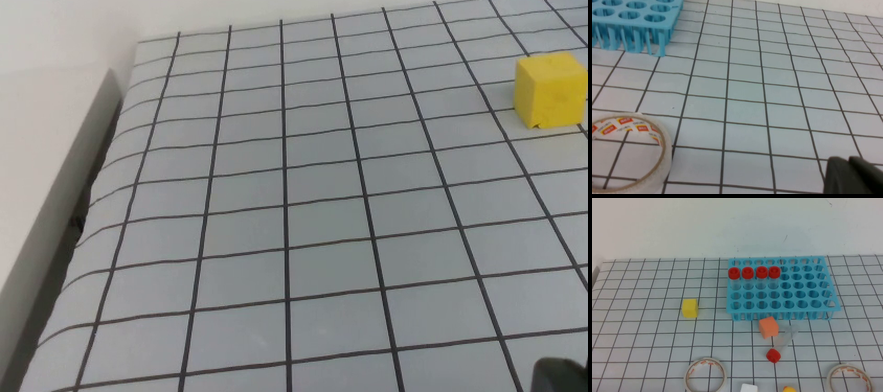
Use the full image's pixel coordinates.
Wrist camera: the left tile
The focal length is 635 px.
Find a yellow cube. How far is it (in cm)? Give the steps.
Position in the image: (553, 88)
Edge pixels: (551, 53), (551, 127)
Span in the image = 127 − 53 = 74 px
Actual span ≈ 5.0 cm
Distance = focal length × actual span ÷ span in the image = 635 × 5.0 ÷ 74 = 42.9 cm
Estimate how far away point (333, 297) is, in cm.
33.8
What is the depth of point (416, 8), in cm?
63.7
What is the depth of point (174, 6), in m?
0.64
